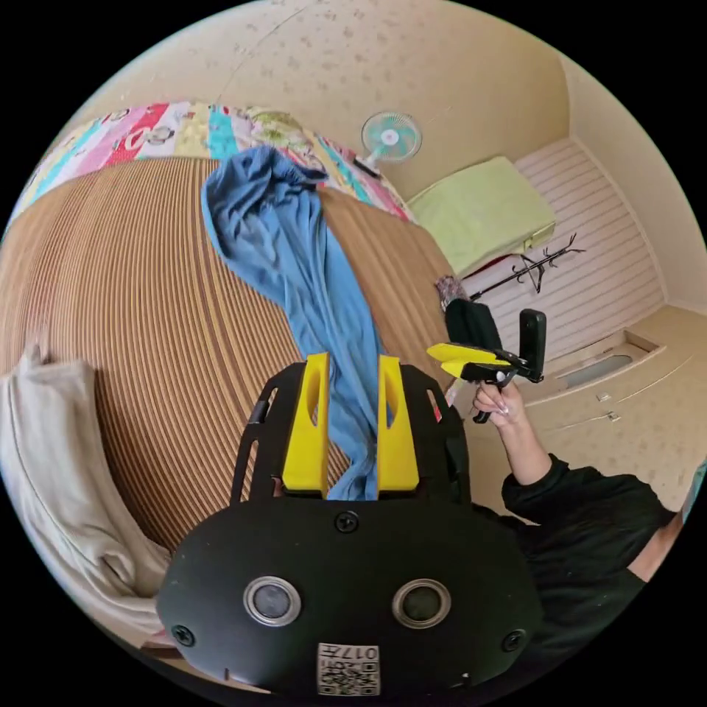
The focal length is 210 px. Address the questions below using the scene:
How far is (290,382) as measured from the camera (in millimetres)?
99

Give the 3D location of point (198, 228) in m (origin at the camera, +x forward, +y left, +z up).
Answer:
(0.245, 0.264, 0.222)

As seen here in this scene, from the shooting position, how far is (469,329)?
27.99 inches

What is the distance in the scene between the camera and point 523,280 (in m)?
1.60

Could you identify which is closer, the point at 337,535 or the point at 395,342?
the point at 337,535

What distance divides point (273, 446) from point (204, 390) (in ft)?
0.63

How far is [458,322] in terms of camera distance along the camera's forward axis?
2.410ft

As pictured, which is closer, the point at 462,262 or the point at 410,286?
the point at 410,286

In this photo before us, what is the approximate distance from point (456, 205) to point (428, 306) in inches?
61.26

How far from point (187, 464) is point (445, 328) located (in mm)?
803

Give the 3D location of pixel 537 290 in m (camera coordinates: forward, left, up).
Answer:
(1.497, -1.774, 0.687)

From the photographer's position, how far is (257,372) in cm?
25.2

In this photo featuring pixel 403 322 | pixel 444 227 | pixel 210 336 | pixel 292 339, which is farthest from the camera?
pixel 444 227

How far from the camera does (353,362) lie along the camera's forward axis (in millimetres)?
359

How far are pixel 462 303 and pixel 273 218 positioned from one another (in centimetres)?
67.4

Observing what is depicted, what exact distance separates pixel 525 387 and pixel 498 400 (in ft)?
7.14

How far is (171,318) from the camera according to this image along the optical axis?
7.73 inches

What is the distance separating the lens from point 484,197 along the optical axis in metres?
1.27

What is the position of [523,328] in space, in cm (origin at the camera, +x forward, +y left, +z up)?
(26.9, -26.8, 5.2)

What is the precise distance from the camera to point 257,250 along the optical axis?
0.31 m

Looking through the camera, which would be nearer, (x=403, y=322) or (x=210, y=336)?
(x=210, y=336)

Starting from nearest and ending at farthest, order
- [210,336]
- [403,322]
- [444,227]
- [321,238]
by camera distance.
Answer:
[210,336] → [321,238] → [403,322] → [444,227]

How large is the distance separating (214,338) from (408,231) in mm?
967
